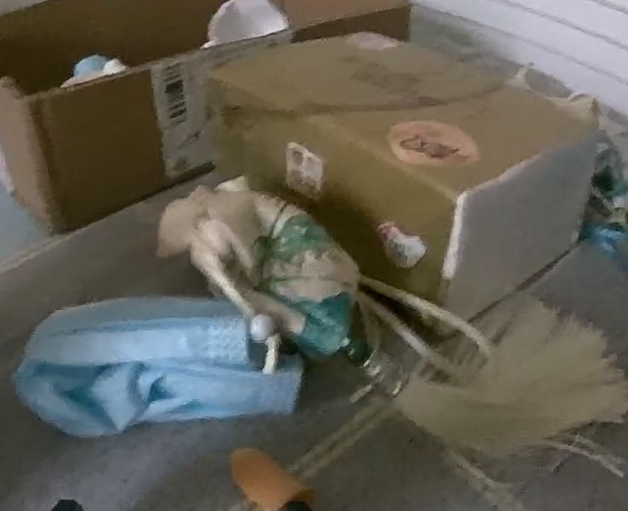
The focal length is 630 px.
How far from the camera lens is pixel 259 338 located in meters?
0.167

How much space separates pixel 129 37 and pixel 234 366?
27.7cm

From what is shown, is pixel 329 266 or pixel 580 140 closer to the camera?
pixel 329 266

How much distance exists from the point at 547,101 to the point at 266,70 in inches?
4.49

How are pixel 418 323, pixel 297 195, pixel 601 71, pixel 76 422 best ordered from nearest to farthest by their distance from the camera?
pixel 76 422 < pixel 418 323 < pixel 297 195 < pixel 601 71

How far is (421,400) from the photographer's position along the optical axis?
17.5 cm

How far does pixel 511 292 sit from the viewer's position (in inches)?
9.19

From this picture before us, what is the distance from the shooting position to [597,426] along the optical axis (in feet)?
0.616

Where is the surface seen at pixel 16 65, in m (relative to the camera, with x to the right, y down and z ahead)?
(-0.164, -0.116, 0.327)

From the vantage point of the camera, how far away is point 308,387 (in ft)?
0.652

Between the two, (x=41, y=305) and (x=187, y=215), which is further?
(x=41, y=305)

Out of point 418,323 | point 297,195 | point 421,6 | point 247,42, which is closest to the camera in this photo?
point 418,323

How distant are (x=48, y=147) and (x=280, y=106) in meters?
0.093

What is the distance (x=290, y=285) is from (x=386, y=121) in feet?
0.235

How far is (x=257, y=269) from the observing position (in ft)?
0.589

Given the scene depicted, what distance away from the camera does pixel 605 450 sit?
181 millimetres

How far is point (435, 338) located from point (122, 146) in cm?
15.0

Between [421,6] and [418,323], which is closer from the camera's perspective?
[418,323]

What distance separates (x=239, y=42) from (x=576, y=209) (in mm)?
158

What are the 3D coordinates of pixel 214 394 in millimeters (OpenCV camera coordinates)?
(-28, 39, 173)

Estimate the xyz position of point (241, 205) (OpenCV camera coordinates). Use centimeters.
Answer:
(-2.0, -1.4, 18.1)

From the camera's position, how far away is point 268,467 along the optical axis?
0.167m

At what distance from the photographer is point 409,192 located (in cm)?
19.5
